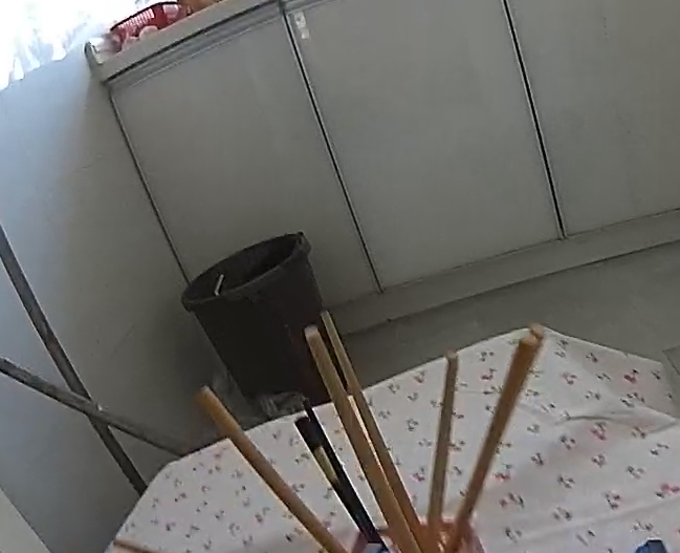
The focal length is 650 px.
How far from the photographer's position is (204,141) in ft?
4.288

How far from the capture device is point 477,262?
1357mm

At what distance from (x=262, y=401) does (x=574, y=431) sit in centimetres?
76.7

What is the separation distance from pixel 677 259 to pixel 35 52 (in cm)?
134.7

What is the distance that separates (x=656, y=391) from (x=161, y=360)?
0.920m

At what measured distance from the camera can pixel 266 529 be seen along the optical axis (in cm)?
52.9

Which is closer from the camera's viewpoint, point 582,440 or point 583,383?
point 582,440

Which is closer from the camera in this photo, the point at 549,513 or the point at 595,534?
the point at 595,534

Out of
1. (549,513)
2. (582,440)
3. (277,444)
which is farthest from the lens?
(277,444)

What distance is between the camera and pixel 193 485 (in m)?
0.657

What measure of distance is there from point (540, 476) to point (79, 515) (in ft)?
2.211

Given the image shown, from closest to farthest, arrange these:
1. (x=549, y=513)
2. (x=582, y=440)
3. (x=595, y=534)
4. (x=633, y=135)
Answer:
1. (x=595, y=534)
2. (x=549, y=513)
3. (x=582, y=440)
4. (x=633, y=135)

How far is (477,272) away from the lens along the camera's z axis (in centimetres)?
136.4

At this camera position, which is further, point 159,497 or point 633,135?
point 633,135

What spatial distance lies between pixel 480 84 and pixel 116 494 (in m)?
0.968

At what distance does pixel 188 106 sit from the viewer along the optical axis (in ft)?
4.207

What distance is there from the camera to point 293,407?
112.3 cm

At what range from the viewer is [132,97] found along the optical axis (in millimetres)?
1286

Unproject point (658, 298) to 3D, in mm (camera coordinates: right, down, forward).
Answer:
(603, 29, 1130)

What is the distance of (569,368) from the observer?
0.561 m

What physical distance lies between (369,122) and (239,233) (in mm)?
356

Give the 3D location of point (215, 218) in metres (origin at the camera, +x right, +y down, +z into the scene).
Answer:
(-0.269, -0.127, 1.368)

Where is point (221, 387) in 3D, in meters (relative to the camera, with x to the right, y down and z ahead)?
(-0.236, 0.206, 1.241)
